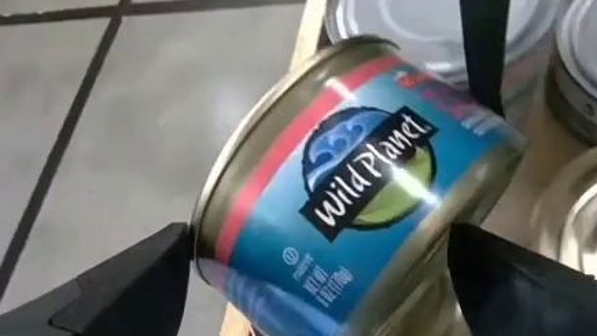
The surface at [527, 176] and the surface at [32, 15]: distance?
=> 236.5 centimetres
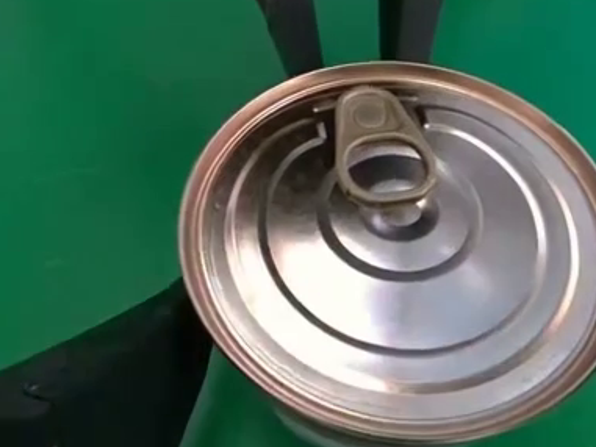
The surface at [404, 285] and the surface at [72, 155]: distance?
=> 11.6 centimetres
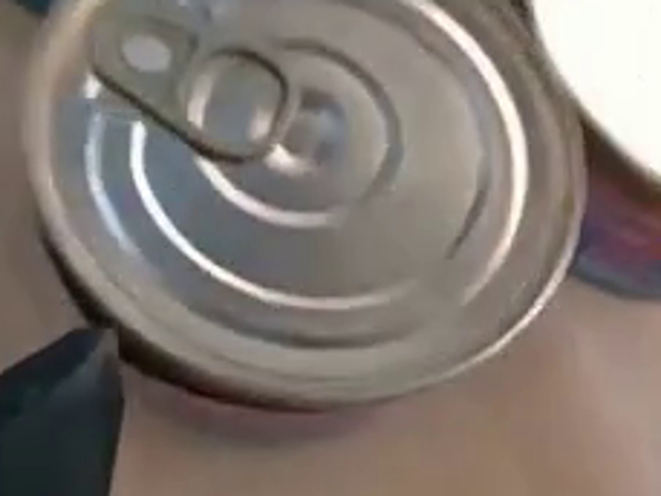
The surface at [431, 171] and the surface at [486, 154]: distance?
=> 1.1 centimetres
